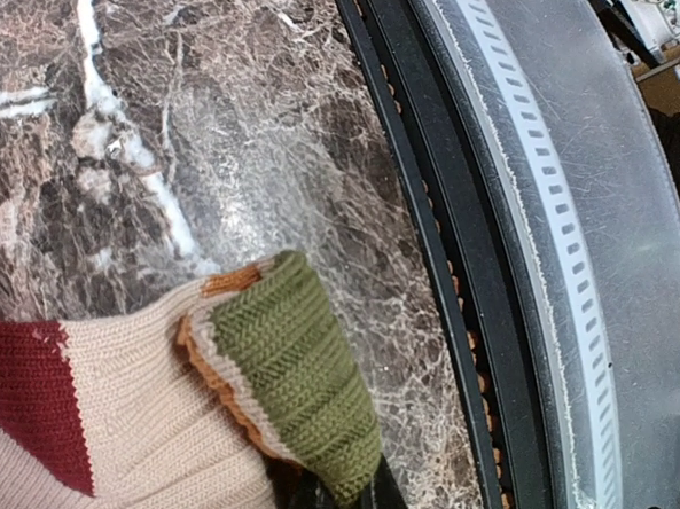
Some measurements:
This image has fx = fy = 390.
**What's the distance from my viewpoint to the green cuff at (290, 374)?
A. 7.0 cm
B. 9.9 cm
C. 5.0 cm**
A.

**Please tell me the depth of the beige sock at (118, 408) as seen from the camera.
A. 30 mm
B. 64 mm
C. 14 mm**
B.

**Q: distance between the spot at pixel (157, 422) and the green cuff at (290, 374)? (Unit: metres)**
0.030 m.

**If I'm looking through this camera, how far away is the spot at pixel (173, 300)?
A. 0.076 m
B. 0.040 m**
A.

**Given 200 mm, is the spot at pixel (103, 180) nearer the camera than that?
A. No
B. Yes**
B.

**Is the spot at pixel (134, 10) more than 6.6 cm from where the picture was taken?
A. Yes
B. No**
A.

